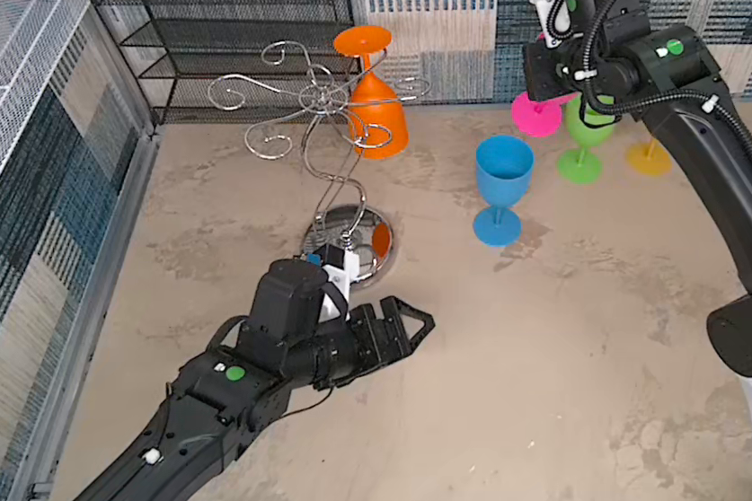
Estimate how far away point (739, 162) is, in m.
0.567
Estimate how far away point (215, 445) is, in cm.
53.4
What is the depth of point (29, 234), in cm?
92.2
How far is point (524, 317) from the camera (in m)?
0.966
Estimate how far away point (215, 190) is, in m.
1.134
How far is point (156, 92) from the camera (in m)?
1.217
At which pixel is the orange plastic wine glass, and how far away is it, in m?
(378, 123), 0.936 m
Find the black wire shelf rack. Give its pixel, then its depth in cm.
(211, 21), 112.2 cm
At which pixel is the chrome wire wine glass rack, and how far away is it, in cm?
(326, 105), 79.7 cm
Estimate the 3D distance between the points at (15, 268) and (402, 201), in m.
0.543
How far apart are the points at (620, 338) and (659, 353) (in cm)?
5.5
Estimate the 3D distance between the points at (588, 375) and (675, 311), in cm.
16.6
